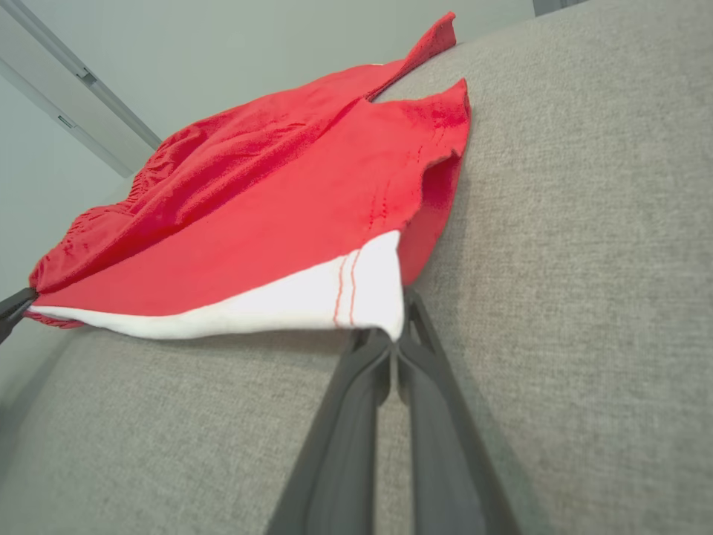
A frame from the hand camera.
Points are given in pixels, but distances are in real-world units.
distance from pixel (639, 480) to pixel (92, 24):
104.0cm
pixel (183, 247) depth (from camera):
22.6cm
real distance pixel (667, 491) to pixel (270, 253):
15.5cm
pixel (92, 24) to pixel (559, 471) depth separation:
65.7cm
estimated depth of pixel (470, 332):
11.0cm
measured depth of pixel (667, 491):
6.9cm
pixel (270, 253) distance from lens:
17.1cm
